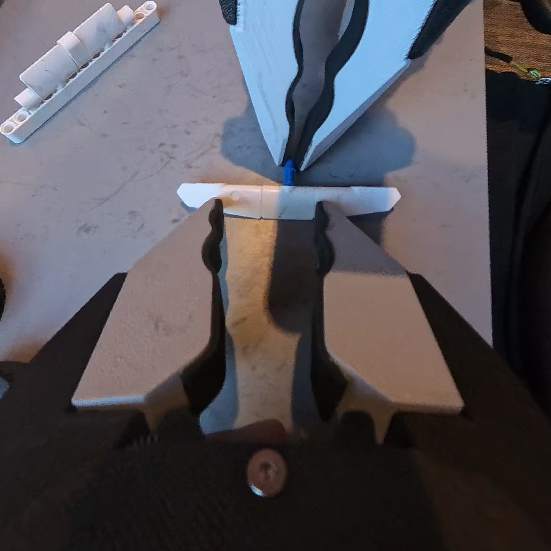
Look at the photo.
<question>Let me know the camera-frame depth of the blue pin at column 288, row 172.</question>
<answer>It's about 6.0 inches away.</answer>
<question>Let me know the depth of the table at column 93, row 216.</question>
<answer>It's about 6.1 inches away.</answer>
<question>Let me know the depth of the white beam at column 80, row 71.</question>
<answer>It's about 6.2 inches away.</answer>
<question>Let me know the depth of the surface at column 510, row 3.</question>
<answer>It's about 38.5 inches away.</answer>
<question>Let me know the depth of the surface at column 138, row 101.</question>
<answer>It's about 6.5 inches away.</answer>
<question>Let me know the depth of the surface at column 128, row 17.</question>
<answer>It's about 6.1 inches away.</answer>
